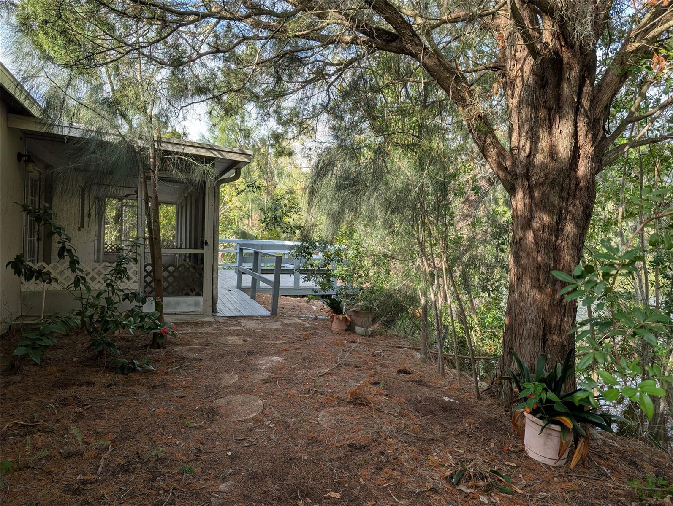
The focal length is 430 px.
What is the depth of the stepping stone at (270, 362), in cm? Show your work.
Edges: (258, 366), (283, 358)
Physical span ~ 25.3 cm
Span in pixels = sqrt((283 - 258)**2 + (366 - 358)**2) = 26 px
Depth = focal length * physical span / span in pixels = 430 * 25.3 / 26 = 418.4 cm
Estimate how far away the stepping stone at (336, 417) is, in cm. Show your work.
Edges: (317, 416), (354, 414)
Physical span ~ 25.0 cm
Span in pixels = sqrt((354 - 317)**2 + (416 - 414)**2) = 37 px
Depth = focal length * physical span / span in pixels = 430 * 25.0 / 37 = 290.5 cm
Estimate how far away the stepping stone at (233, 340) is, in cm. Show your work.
Edges: (218, 340), (248, 340)
Physical span ~ 33.4 cm
Span in pixels = 248 - 218 = 30 px
Depth = focal length * physical span / span in pixels = 430 * 33.4 / 30 = 478.7 cm
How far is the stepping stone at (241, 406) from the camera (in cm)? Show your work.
Edges: (216, 409), (262, 402)
Physical span ~ 33.6 cm
Span in pixels = sqrt((262 - 216)**2 + (409 - 402)**2) = 47 px
Depth = focal length * physical span / span in pixels = 430 * 33.6 / 47 = 307.4 cm
